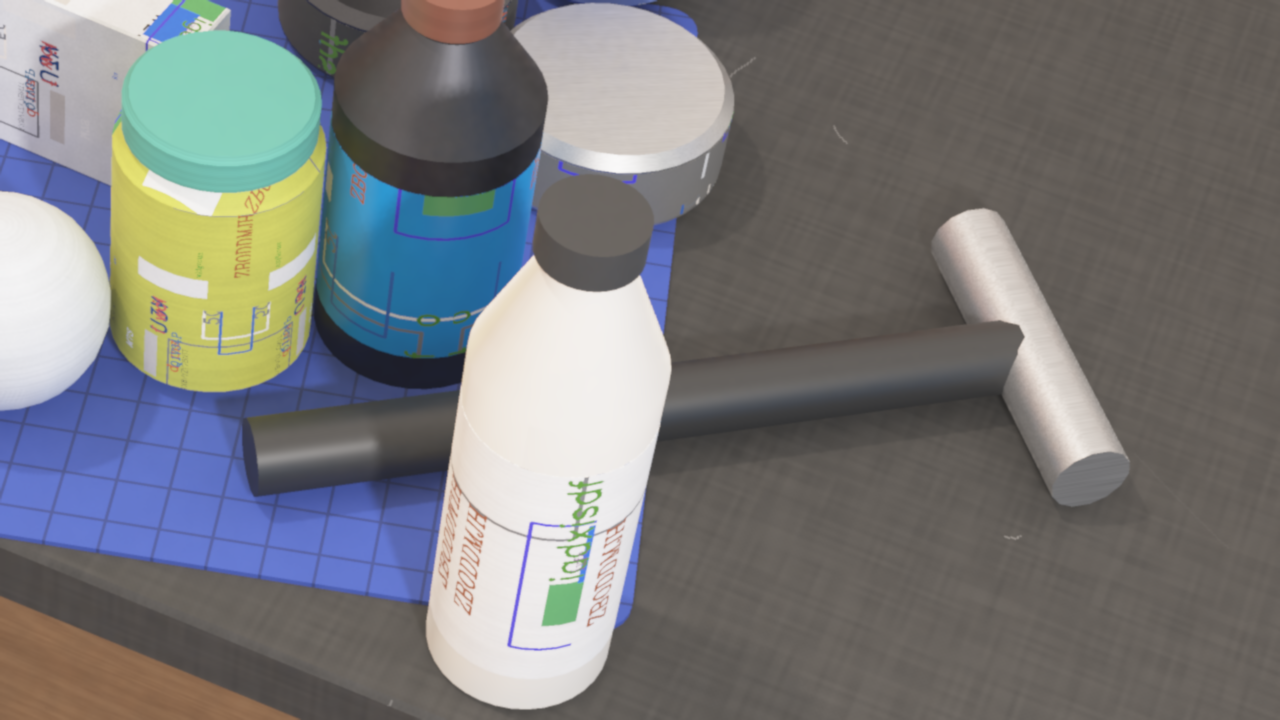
[INFO] closest to lens, the can at pixel (629, 103) or the bottle at pixel (551, 455): bottle
[INFO] closest to lens, the spot at (53, 128) or the spot at (521, 324): spot at (521, 324)
[INFO] closest to lens, the spot at (114, 710) or the spot at (1276, 693): spot at (1276, 693)
[INFO] closest to lens, the spot at (515, 471) or the spot at (41, 115): spot at (515, 471)
[INFO] the spot at (173, 7) depth (centimeters): 94
[INFO] the jar at pixel (215, 210) depth (from camera) (centimeters): 86
[INFO] the jar at pixel (215, 210) ↔ the can at pixel (629, 103) distance (centimeters): 18
